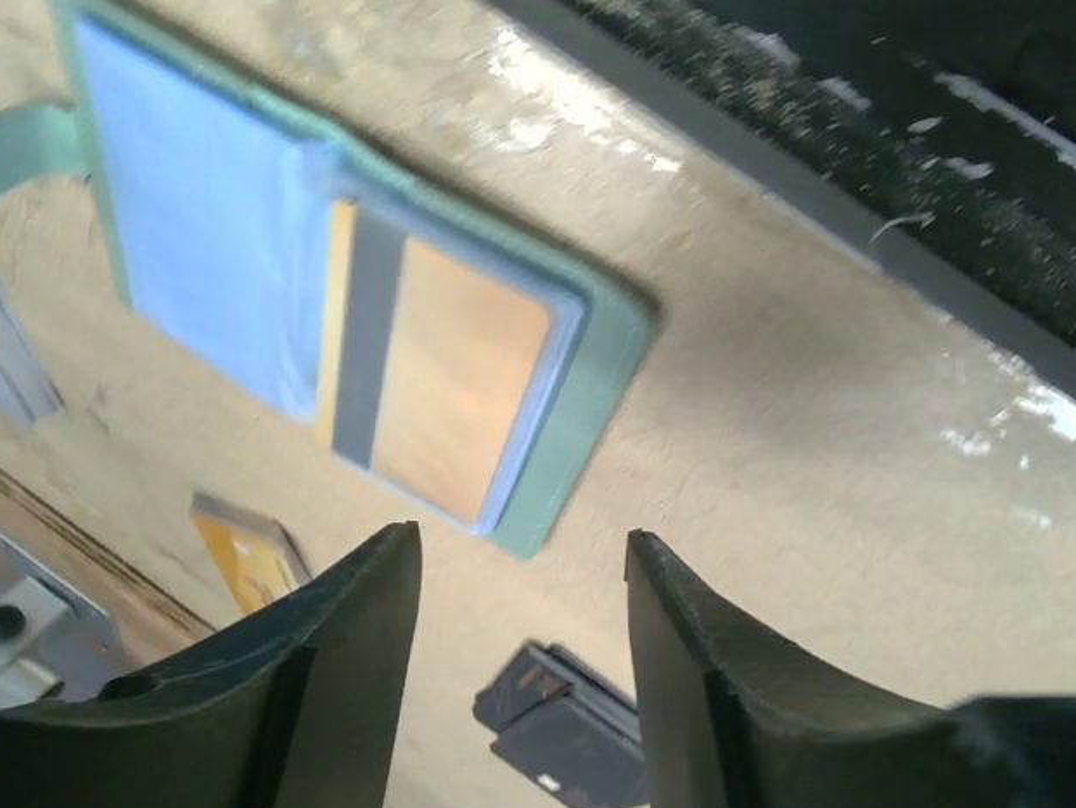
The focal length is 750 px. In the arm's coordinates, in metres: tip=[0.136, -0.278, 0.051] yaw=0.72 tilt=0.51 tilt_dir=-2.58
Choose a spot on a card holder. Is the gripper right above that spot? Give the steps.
Card holder: at (232, 227)
Spot straight below the gripper: (606, 427)
Gap right in the image ≈ -0.103 m
Gap up in the image ≈ 0.025 m
Image right, in the arm's axes = (cos(yaw), sin(yaw)) = (cos(0.72), sin(0.72)) = (0.752, 0.659)
Image up, in the arm's axes = (-sin(yaw), cos(yaw)) = (-0.659, 0.752)
Move = gap right * image right + gap up * image up = -0.103 * (0.752, 0.659) + 0.025 * (-0.659, 0.752) = (-0.094, -0.049) m
New position = tip + move = (0.136, -0.278) + (-0.094, -0.049) = (0.042, -0.327) m
Distance to move = sqrt((-0.094)^2 + (-0.049)^2) = 0.106 m
Lined up (within 0.02 m)? 0.106 >= 0.02, so no
